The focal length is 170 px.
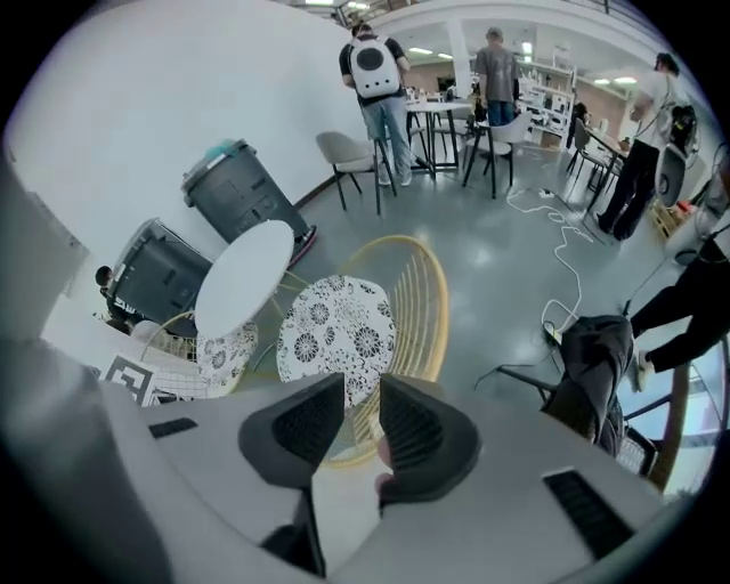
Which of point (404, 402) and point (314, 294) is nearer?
point (404, 402)

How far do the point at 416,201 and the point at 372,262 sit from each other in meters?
0.764

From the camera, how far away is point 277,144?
1.350 metres

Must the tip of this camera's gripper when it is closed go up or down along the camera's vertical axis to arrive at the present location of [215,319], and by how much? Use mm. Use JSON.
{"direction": "down", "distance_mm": 40}

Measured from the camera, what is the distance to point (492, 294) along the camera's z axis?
2.927 ft

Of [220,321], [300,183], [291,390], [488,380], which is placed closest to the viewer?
[291,390]

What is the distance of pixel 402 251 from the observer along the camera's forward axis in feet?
3.840

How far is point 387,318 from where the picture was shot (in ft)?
1.537

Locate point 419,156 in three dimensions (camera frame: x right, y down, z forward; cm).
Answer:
(66.1, -161.8, 171.3)

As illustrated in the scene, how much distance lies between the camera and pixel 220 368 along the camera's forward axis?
21.70 inches

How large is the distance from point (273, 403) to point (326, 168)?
8.078 ft

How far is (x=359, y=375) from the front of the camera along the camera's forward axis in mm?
427

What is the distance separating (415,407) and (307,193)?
7.740ft

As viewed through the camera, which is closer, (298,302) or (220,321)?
(220,321)

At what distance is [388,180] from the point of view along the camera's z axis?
1.507 m

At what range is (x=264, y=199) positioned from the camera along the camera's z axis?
1.070 metres

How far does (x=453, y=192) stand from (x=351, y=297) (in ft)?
4.941

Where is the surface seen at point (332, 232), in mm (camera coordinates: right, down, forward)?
(-284, -525, 1474)

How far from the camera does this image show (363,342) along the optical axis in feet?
1.562

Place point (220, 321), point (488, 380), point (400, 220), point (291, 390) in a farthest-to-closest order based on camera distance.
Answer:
point (400, 220) → point (488, 380) → point (220, 321) → point (291, 390)

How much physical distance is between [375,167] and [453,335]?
1.321 m

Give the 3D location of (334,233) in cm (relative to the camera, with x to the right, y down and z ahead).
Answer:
(-26.0, -50.7, 145.5)

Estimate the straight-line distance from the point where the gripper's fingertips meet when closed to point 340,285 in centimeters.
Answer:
46.8

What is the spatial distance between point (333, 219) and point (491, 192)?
4.996ft

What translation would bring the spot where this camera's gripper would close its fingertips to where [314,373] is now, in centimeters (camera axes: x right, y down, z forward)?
(-14.0, 19.0, 35.8)

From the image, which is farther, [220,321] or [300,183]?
[300,183]

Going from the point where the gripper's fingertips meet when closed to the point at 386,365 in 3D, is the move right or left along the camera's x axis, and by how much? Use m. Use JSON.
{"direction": "right", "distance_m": 0.062}
